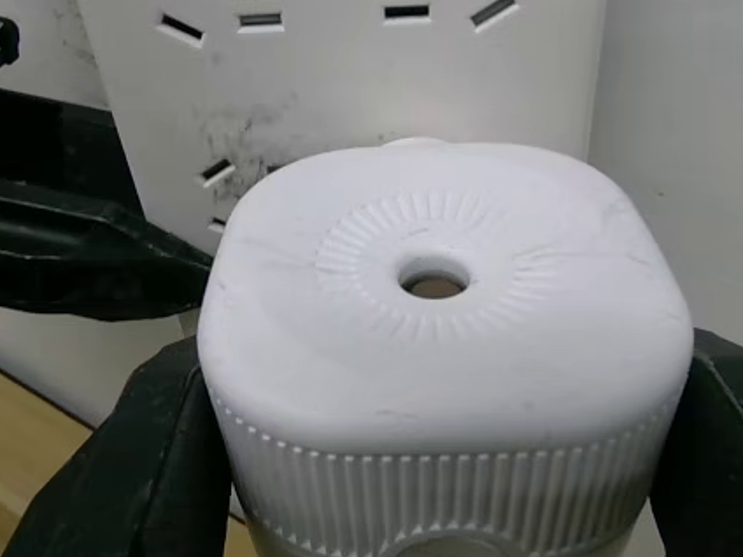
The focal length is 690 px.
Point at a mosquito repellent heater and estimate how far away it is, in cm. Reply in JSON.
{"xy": [442, 316], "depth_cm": 7.5}
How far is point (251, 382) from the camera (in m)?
0.070
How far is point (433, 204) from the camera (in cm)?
9.2
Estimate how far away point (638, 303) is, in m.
0.075
